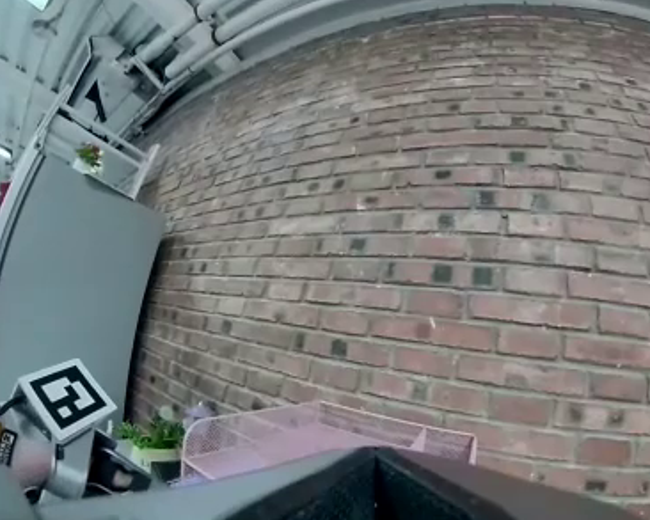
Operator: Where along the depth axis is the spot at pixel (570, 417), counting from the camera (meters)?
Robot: Approximately 0.280 m.
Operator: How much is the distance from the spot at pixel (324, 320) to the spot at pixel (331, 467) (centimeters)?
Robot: They're about 51.3 cm apart.
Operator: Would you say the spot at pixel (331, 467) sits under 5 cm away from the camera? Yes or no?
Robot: No.
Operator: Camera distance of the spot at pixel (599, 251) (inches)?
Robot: Close to 13.9 in.
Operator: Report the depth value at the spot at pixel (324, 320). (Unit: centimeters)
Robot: Around 58.6 cm.
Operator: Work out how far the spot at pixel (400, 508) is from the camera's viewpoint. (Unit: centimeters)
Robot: It's about 6.5 cm away.
